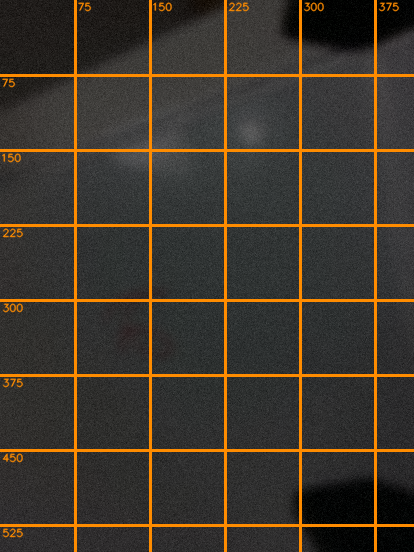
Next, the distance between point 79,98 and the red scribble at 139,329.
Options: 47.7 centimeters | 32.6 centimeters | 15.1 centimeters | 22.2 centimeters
22.2 centimeters
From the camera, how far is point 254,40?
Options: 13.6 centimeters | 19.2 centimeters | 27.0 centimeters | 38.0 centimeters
38.0 centimeters
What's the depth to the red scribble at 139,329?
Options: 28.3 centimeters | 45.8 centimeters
45.8 centimeters
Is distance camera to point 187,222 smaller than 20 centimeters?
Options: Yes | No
No
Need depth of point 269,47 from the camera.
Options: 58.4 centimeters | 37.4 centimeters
37.4 centimeters
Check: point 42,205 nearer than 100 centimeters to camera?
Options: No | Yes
Yes
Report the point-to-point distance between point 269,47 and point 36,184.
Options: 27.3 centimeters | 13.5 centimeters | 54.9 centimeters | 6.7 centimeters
27.3 centimeters
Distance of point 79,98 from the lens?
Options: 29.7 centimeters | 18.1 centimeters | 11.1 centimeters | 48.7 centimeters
48.7 centimeters
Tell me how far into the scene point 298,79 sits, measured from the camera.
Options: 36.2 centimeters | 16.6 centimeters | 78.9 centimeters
36.2 centimeters
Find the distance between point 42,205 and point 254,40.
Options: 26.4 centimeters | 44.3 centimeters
26.4 centimeters
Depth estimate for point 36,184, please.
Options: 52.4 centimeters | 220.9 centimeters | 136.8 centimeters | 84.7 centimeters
52.4 centimeters
